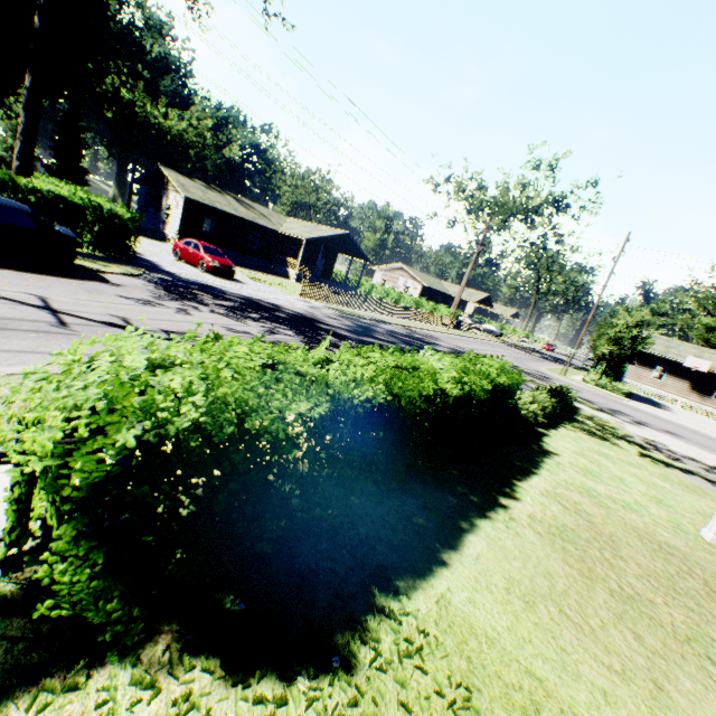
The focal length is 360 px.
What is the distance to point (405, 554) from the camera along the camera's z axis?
3982mm

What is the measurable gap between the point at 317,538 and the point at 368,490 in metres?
1.30

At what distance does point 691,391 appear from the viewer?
117ft

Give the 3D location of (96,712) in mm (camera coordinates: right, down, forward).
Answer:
(-1468, 1990, 2012)

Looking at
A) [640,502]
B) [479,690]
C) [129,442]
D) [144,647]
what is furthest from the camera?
[640,502]

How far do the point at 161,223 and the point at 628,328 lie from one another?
135 feet

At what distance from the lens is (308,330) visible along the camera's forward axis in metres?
14.5

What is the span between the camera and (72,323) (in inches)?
290

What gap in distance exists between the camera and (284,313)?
1656 centimetres

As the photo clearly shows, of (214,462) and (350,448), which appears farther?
(350,448)

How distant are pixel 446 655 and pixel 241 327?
10275mm

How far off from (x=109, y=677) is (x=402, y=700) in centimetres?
191

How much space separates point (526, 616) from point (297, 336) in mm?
10590

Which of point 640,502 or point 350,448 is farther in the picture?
point 640,502

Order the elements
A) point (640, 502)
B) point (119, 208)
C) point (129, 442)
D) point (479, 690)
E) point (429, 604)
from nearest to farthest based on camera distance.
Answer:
point (129, 442), point (479, 690), point (429, 604), point (640, 502), point (119, 208)

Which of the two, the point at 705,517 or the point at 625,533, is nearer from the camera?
the point at 625,533

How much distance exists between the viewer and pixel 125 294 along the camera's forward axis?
10.9m

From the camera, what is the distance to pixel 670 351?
3703 centimetres

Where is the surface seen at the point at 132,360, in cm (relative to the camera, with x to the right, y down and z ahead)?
(-148, 2, 235)

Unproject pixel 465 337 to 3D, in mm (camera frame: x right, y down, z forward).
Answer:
(11686, -2240, 38750)

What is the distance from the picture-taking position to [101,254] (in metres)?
16.5

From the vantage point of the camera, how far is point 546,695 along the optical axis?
9.61ft

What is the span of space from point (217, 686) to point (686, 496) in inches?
462
